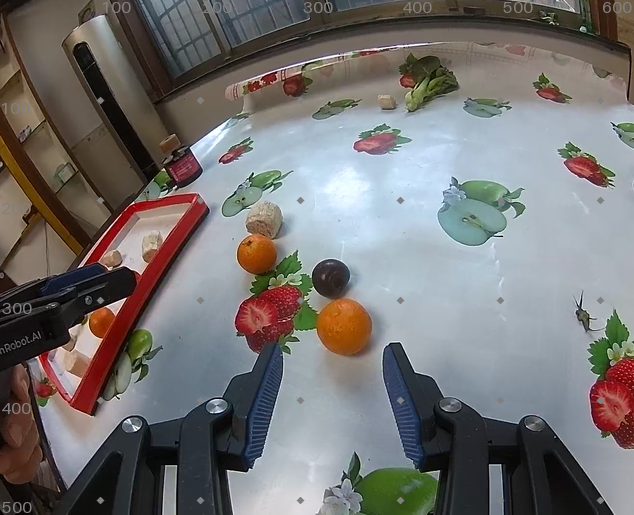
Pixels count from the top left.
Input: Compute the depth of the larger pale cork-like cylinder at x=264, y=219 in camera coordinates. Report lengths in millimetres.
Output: About 263 mm.
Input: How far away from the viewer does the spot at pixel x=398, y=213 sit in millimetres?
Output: About 253 mm.
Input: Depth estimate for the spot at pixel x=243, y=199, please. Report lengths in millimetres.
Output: About 361 mm.
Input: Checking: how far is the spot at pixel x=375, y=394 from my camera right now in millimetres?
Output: About 158 mm.
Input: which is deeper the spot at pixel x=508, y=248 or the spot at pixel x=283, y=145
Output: The spot at pixel x=283, y=145.
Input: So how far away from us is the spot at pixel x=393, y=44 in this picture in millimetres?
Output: About 996 mm.
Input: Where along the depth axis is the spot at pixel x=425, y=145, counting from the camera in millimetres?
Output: About 317 mm.
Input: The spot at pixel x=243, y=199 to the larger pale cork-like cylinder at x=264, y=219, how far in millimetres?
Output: About 115 mm.
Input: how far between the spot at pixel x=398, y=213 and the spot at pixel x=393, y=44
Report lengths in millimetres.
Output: About 1181 mm.
